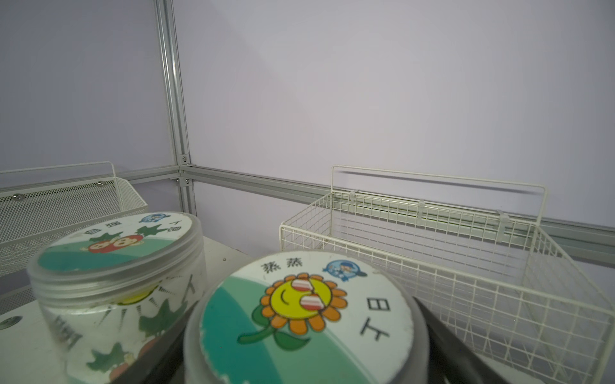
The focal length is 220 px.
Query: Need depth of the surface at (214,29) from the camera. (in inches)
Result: approximately 19.2 in
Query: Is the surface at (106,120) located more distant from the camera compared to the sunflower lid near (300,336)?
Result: yes
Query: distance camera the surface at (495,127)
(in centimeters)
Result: approximately 26.6 cm
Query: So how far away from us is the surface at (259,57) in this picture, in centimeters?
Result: approximately 43.5 cm
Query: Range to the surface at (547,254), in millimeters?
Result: approximately 227 mm
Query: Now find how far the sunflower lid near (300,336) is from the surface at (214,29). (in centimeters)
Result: approximately 60.1 cm
